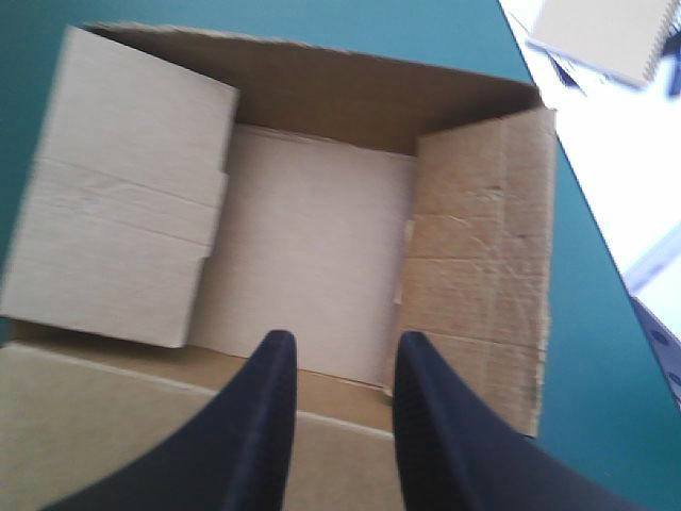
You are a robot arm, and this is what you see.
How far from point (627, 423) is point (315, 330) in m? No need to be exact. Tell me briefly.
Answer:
About 0.22 m apart.
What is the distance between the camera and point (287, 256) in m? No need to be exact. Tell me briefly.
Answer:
Close to 0.40 m.
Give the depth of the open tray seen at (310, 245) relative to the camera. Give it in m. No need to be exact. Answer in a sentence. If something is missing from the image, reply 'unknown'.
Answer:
I'd estimate 0.40 m.
